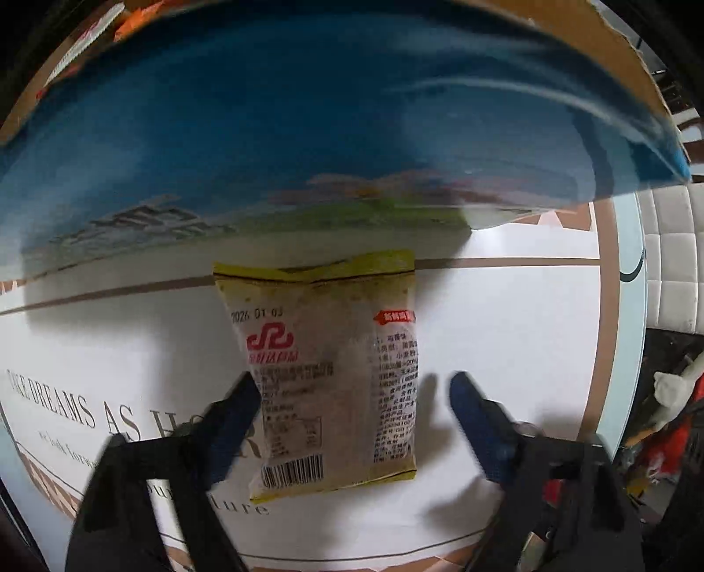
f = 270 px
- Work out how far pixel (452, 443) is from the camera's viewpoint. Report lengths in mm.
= 152
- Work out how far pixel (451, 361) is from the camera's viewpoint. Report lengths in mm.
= 148
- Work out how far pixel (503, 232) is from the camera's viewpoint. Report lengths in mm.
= 146
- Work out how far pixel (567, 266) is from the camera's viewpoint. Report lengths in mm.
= 153
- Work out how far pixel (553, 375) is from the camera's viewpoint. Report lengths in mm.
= 159
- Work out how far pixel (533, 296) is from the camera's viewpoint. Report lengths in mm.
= 152
